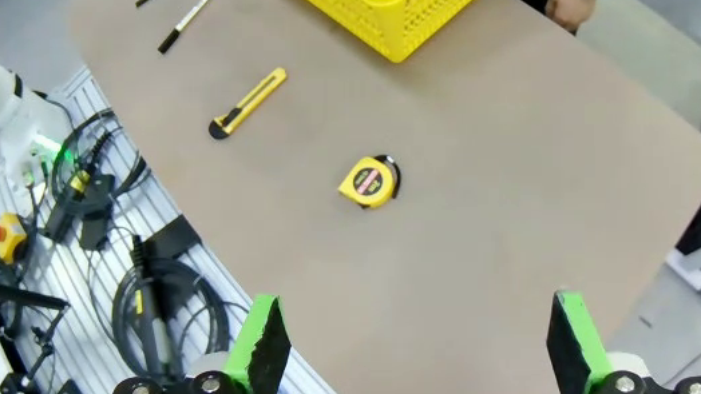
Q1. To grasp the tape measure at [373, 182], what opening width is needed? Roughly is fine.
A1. About 7 cm

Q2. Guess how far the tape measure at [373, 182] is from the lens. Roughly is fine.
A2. About 61 cm

